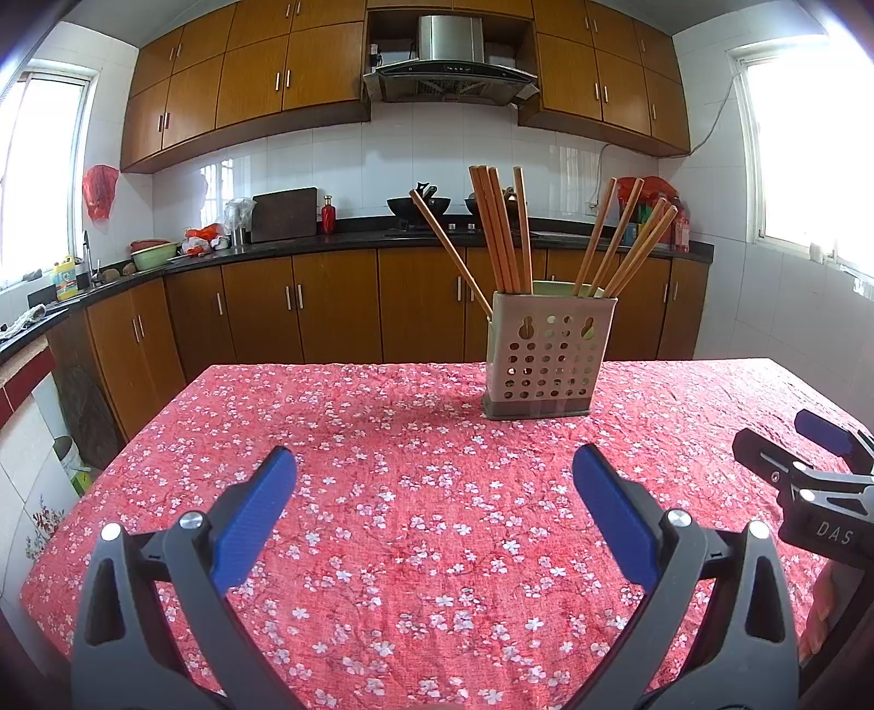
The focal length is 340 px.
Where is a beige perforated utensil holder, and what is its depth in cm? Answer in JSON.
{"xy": [547, 338], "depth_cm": 32.7}
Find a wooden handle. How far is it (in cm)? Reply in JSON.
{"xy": [526, 245], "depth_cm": 27.3}
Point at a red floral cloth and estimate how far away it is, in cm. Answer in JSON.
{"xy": [435, 558], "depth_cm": 20.3}
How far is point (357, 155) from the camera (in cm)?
166.1
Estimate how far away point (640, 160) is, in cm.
174.6
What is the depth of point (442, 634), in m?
0.147
